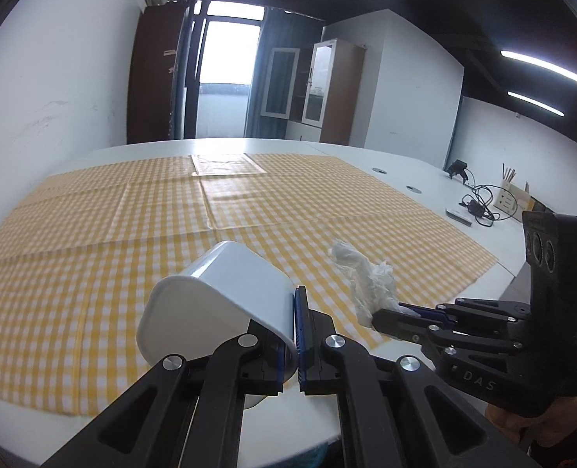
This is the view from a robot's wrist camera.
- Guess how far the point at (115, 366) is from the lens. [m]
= 0.15
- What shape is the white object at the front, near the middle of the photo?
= It is a curved, rounded shell with an open hollow facing the camera.
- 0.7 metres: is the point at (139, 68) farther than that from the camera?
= Yep.
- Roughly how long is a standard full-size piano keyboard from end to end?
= A standard 88-key piano keyboard is a little over 1.2 metres long.
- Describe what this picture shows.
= A black gripper holds a crumpled white item above a white table covered with a checked cloth, with a cabinet and a bright window in the background.
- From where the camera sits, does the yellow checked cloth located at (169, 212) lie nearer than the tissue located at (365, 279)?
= Nope.
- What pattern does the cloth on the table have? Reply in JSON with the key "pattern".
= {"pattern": "checked"}
